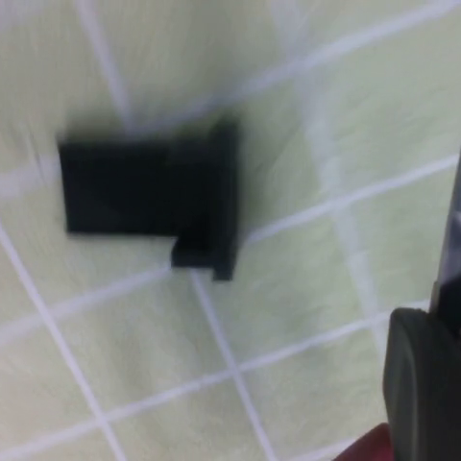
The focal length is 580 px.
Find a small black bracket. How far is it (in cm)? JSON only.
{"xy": [147, 192], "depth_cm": 17.7}
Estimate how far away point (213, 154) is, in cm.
16.5
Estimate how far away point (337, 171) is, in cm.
17.9
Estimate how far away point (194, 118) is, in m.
0.175
